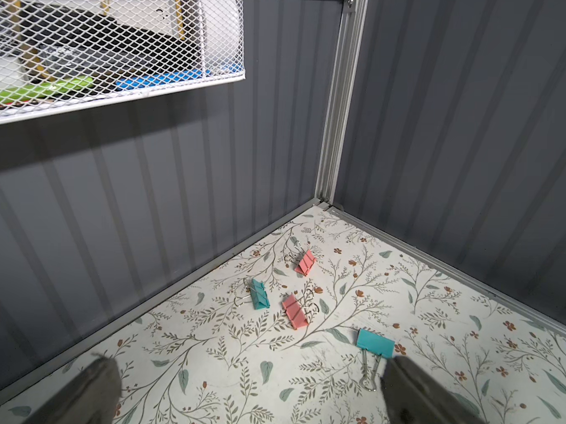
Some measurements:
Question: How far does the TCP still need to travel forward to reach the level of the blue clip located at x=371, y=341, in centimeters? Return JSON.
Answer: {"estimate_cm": 24.0}

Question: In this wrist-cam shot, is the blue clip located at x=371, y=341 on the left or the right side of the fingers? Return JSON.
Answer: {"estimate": "right"}

